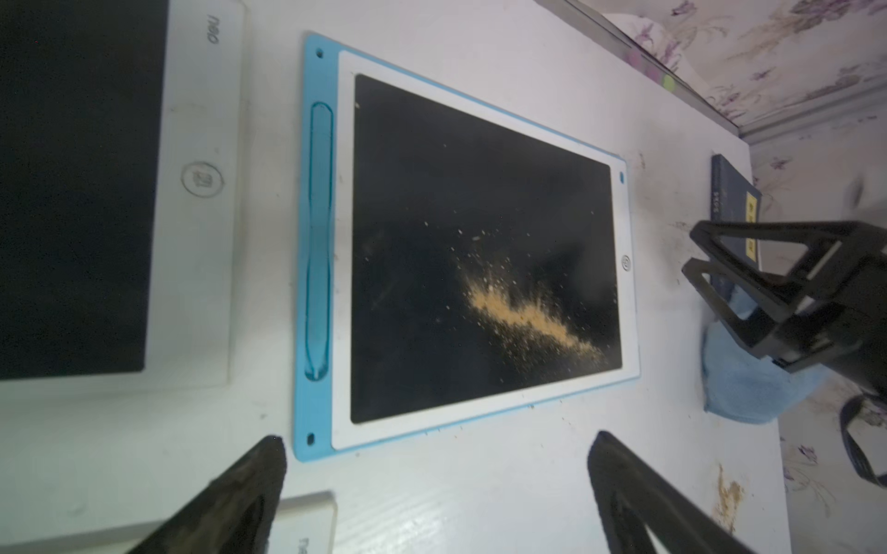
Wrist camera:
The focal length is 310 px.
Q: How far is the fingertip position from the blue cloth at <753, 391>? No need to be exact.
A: 39 cm
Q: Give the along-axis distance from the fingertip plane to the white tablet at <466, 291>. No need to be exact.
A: 10 cm
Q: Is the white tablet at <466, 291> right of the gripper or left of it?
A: right
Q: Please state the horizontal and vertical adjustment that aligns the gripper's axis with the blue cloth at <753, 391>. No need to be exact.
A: 32 cm right, then 15 cm down
